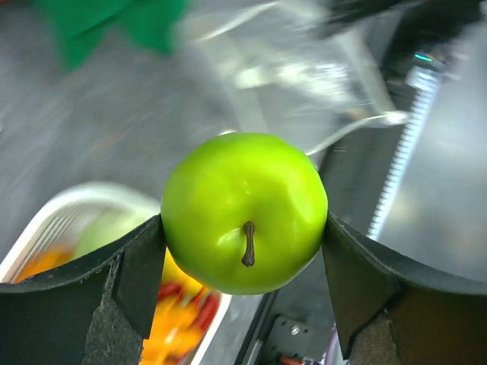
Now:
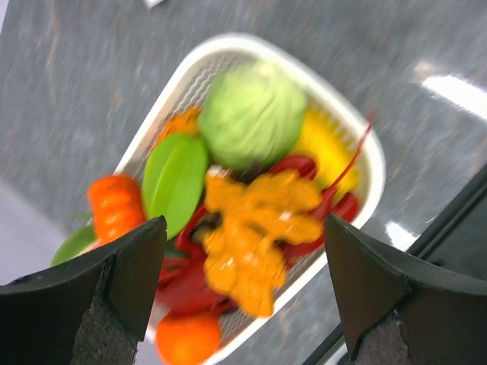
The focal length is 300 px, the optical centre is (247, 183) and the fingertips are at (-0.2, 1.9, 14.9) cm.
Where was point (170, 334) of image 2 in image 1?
out of view
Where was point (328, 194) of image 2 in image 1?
[198, 301]
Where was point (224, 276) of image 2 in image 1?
out of view
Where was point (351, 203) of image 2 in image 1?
[212, 304]
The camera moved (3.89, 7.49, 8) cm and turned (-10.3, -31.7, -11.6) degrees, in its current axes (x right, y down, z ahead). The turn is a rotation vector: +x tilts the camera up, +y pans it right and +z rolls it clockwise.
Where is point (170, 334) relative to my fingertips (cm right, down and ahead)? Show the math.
Same point in image 1: out of view, so can't triangulate
Depth ~ 32.2 cm
Right of the camera ~ -8.4 cm
Down from the camera ~ 16.4 cm
From the fingertips = (right, down, depth) - fingertips = (-8.4, 16.4, 32.2) - (-0.2, 1.9, 14.9) = (-8.2, 14.5, 17.3) cm
Between the fingers? no
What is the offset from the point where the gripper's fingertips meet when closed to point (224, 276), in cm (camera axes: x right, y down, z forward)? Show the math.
Same point in image 1: out of view, so can't triangulate
Depth ~ 25.2 cm
Right of the camera = (x - centre x) * depth / focal length = (224 - 247) * 25.2 / 300 = -1.9 cm
Down from the camera = (y - centre y) * depth / focal length = (276 - 183) * 25.2 / 300 = 7.8 cm
From the fingertips = (right, down, depth) - fingertips = (-1.9, 7.8, 25.2) - (-0.2, 1.9, 14.9) = (-1.7, 5.9, 10.3) cm
Between the fingers? no
